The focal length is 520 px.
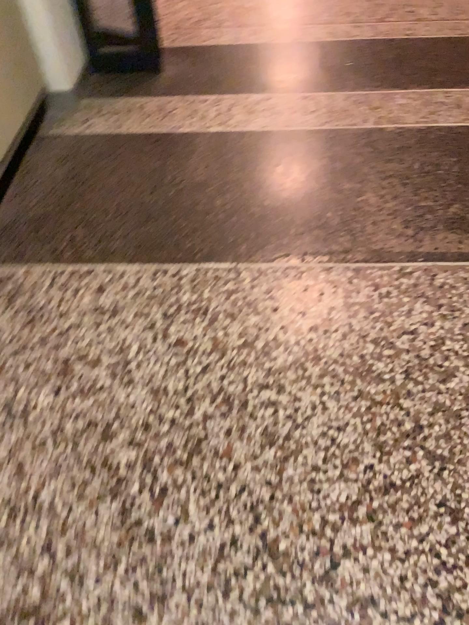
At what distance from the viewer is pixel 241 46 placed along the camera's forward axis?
2645 mm

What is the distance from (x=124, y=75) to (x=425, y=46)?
1.46 metres

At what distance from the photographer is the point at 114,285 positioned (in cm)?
160

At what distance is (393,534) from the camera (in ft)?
3.59

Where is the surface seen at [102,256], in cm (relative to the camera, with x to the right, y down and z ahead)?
(-42, -16, 168)

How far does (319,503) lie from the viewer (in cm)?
115

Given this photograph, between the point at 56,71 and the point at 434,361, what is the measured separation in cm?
189

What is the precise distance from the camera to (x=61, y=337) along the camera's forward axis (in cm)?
148

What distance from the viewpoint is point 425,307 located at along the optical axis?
1.47 metres

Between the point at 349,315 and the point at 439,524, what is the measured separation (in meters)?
0.58

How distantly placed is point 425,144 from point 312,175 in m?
0.49

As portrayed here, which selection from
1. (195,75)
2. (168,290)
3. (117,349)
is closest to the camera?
(117,349)

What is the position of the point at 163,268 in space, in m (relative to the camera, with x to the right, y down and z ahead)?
(-0.22, -0.12, 1.63)

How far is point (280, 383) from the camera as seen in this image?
4.43 ft

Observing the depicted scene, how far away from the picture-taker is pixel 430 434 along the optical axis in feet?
4.03

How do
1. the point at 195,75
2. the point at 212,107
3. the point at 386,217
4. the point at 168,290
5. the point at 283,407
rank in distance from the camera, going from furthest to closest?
the point at 195,75 → the point at 212,107 → the point at 386,217 → the point at 168,290 → the point at 283,407

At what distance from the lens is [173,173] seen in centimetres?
194

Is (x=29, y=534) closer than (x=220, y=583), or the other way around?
(x=220, y=583)

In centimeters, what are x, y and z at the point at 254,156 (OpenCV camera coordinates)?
(8, -58, 199)

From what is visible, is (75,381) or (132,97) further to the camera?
(132,97)

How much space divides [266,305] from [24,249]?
843 mm

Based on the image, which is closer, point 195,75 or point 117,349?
point 117,349

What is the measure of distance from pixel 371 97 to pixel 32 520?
6.66 ft
